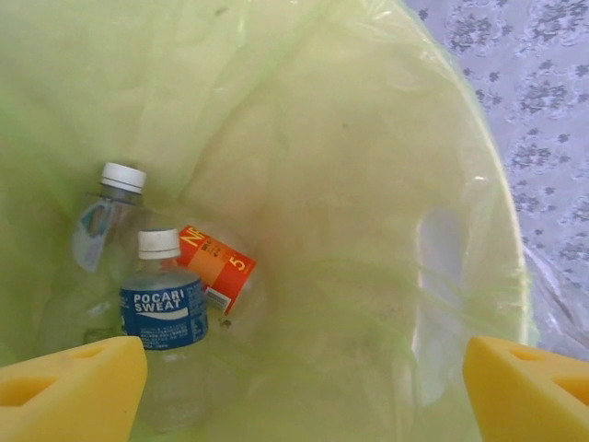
Operator: Gripper pointing at the bin seen at column 368, row 138 with under 30mm of offset from its axis? True or false?
Robot: false
Operator: How far does the hand need to go straight ahead to be even with the bin seen at column 368, row 138? Reply in plain English.
Robot: It's 128mm.
